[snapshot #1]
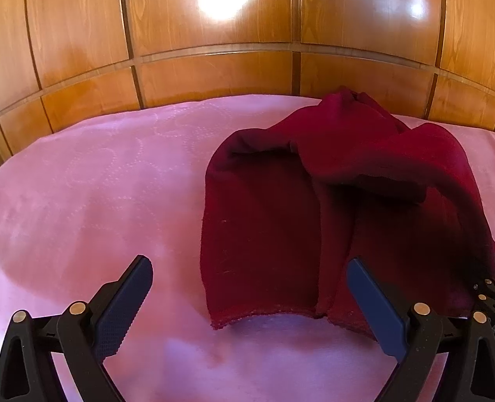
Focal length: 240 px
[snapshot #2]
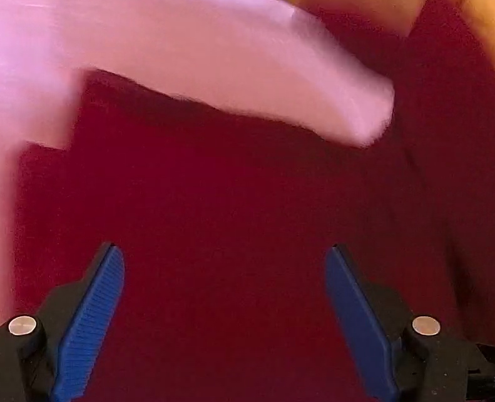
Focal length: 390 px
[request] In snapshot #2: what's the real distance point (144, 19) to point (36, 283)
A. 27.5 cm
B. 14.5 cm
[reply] A. 27.5 cm
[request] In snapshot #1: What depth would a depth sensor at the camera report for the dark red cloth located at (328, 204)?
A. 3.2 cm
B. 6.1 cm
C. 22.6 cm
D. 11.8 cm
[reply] C. 22.6 cm
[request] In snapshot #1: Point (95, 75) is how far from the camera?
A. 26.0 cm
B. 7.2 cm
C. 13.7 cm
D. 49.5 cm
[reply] D. 49.5 cm
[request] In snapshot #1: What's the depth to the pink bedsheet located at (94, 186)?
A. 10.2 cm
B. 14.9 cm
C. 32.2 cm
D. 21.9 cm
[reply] C. 32.2 cm
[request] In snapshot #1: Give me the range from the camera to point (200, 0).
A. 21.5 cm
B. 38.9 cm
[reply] B. 38.9 cm
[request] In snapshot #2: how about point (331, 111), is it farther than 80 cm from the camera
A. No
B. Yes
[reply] A. No
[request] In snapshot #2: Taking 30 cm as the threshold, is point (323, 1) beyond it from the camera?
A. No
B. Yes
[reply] B. Yes
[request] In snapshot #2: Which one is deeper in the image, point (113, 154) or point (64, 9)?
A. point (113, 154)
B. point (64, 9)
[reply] B. point (64, 9)
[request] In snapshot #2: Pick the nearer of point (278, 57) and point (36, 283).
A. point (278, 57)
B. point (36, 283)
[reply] B. point (36, 283)
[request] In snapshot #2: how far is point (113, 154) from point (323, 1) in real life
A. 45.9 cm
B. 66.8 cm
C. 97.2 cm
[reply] A. 45.9 cm
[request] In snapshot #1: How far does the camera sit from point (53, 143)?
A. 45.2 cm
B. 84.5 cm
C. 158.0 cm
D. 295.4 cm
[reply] A. 45.2 cm
